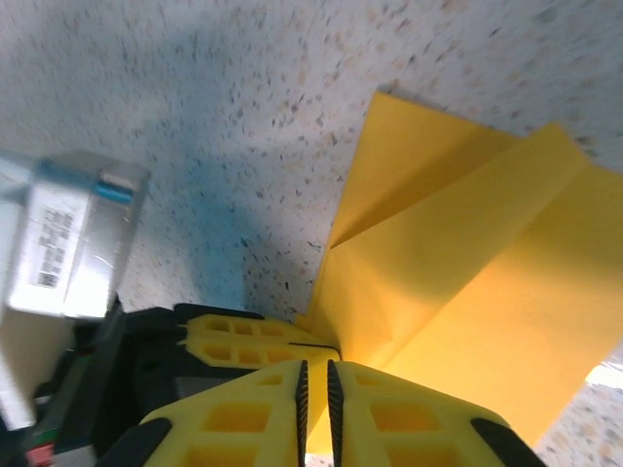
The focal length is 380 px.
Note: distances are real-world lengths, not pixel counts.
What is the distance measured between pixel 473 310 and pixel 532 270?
23mm

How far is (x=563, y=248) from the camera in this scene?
0.349 feet

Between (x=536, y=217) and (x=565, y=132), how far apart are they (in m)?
0.024

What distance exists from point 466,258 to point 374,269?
3.3 cm

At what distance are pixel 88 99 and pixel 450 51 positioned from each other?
21.3cm

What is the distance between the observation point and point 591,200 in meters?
0.100

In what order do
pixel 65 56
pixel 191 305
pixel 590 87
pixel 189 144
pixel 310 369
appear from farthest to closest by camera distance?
pixel 65 56
pixel 189 144
pixel 191 305
pixel 310 369
pixel 590 87

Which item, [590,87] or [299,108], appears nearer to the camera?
[590,87]

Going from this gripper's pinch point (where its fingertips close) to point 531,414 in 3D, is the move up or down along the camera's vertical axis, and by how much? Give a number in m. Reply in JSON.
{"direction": "down", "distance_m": 0.023}

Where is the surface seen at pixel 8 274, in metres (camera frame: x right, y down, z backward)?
(-0.077, 0.009, -0.096)

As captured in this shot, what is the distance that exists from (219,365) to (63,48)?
222mm

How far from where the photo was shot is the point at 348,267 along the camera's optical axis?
5.85 inches

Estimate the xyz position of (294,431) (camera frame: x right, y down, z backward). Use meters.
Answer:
(-0.003, 0.032, -0.063)

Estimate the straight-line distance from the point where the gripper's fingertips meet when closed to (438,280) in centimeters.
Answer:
5.8

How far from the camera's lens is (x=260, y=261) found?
0.582 ft

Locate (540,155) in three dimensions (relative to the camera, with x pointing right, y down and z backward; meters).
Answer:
(0.062, -0.023, -0.103)

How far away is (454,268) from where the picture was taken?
12.5 cm

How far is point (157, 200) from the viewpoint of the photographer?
8.35 inches

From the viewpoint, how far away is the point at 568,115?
9.8cm

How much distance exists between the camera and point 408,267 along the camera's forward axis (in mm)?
133

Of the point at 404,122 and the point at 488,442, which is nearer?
the point at 488,442

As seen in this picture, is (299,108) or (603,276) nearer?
(603,276)

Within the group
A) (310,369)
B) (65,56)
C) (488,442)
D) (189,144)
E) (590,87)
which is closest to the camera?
(488,442)

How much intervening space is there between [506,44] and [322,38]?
0.196ft

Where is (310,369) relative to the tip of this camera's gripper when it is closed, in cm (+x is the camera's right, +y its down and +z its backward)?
(-0.2, 1.5, -5.0)

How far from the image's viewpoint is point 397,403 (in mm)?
70

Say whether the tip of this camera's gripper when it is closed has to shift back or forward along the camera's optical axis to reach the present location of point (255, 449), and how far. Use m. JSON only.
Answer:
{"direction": "back", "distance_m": 0.037}
